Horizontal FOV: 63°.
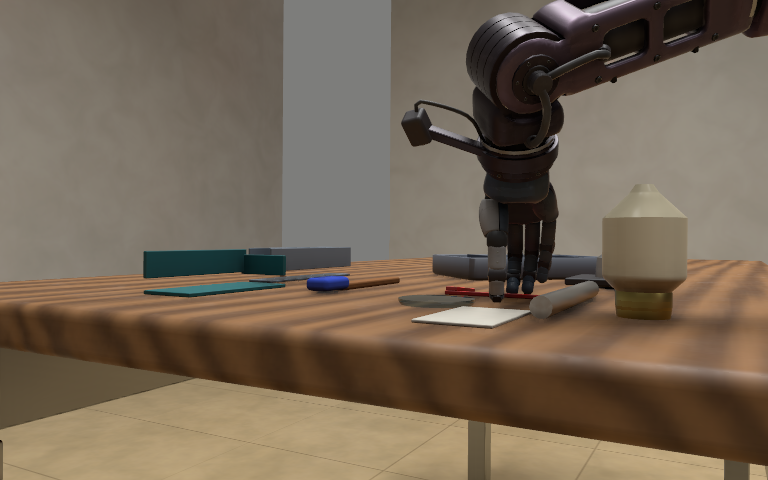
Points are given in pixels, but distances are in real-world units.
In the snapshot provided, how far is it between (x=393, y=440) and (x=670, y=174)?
2958mm

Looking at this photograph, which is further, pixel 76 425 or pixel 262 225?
pixel 262 225

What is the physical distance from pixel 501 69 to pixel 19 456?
2.486 m

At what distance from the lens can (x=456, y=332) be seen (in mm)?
364

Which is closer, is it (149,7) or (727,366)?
(727,366)

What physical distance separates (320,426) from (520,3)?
365.5 centimetres

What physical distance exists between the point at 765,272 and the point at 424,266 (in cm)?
59.5

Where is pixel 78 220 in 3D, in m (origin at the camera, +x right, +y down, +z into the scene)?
(-2.090, -0.133, 4.274)

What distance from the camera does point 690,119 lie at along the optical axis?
4.267 m

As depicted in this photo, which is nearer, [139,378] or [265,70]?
[139,378]

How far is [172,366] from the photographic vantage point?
16.42 inches

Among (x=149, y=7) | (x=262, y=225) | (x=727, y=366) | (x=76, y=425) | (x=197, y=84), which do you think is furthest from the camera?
(x=262, y=225)

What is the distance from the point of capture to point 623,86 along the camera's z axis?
14.677 feet

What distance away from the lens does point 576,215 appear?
4.630 meters

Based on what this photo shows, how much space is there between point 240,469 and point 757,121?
3841 mm

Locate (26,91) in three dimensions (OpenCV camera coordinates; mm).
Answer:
(-2260, -939, 3949)

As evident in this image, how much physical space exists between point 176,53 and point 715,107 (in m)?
4.029

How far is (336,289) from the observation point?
2.045 feet

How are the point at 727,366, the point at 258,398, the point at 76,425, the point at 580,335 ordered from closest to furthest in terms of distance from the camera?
the point at 727,366 < the point at 580,335 < the point at 76,425 < the point at 258,398

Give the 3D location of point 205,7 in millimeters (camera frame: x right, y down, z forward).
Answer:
(-1515, -1973, 5302)

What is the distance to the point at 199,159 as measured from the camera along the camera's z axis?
5.255 meters

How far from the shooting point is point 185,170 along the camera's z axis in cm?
511.9

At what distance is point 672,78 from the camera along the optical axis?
4.321m
